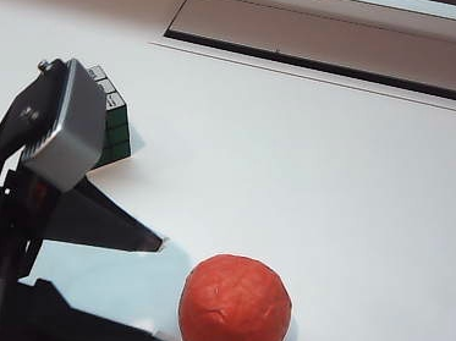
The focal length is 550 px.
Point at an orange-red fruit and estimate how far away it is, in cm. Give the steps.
Pixel: (235, 303)
Edges: (180, 306), (289, 324)
Apparent size = sqrt((289 - 180)**2 + (324 - 306)**2) = 110 px
Actual size ~ 6.6 cm
Distance from the camera = focal length * actual size / apparent size = 550 * 6.6 / 110 = 33.0 cm
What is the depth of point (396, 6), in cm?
61.4
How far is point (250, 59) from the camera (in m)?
0.565
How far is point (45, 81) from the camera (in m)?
0.239
